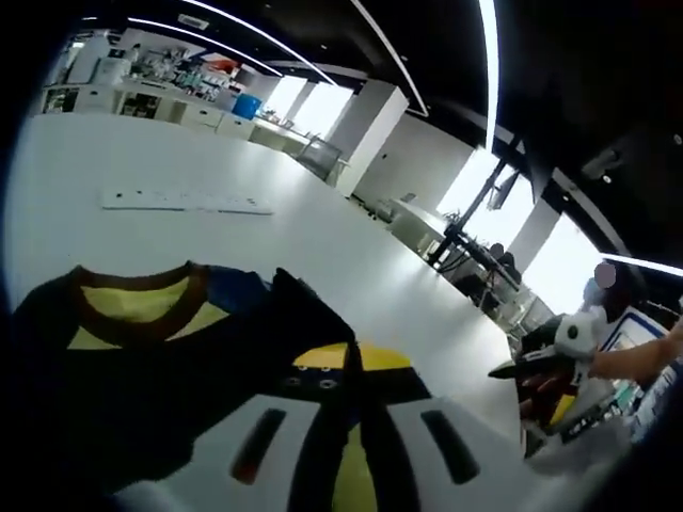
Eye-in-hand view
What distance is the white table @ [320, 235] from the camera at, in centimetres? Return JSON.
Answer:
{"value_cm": 40.4}
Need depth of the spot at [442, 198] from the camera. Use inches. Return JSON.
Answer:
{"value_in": 177.8}
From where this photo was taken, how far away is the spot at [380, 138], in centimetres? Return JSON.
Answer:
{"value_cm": 419.2}
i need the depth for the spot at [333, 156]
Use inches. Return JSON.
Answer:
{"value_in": 104.6}
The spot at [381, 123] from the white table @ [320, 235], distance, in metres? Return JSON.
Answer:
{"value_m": 4.344}
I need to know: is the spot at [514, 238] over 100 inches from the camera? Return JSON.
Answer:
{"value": true}
